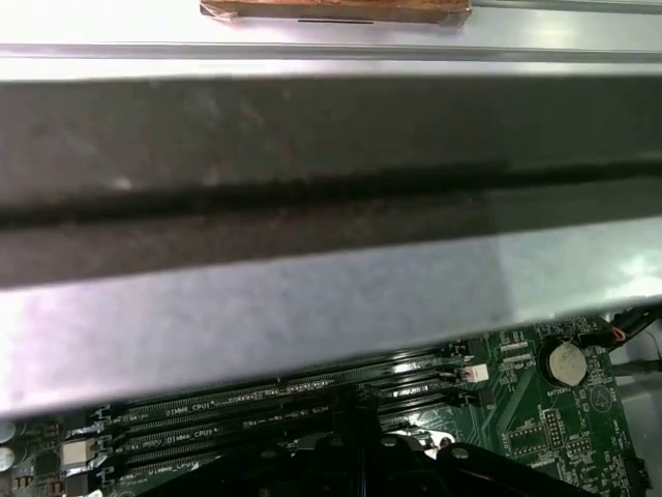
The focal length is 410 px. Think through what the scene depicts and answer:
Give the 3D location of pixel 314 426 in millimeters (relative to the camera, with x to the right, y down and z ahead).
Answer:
(-6, 70, 166)

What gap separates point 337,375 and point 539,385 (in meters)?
0.099

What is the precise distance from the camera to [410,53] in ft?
0.784

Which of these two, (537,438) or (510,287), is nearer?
(510,287)

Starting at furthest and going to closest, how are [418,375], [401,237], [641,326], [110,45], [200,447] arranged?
1. [641,326]
2. [110,45]
3. [418,375]
4. [200,447]
5. [401,237]

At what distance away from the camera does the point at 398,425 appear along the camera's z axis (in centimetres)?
17.3

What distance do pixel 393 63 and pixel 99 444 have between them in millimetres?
231

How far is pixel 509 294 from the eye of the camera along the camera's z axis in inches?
1.10

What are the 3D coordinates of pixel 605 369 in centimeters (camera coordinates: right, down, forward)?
(13.7, 5.7, 20.2)

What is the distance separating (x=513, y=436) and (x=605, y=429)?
0.050m

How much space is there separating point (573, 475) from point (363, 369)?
0.112m

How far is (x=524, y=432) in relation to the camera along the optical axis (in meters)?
0.186

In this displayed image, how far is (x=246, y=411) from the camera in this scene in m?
0.161

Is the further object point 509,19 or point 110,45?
point 509,19

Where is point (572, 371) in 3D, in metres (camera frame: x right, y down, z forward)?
(0.114, 0.055, 0.190)

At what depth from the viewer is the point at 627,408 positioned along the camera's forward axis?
21.7 centimetres

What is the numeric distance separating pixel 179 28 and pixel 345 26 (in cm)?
9.1

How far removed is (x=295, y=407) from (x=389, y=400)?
40 mm

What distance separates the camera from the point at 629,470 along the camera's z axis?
0.191 metres

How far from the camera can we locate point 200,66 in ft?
0.679

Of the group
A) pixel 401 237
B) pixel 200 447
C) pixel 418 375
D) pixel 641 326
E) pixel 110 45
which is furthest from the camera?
pixel 641 326

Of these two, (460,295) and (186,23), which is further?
(186,23)

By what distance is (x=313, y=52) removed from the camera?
0.225m
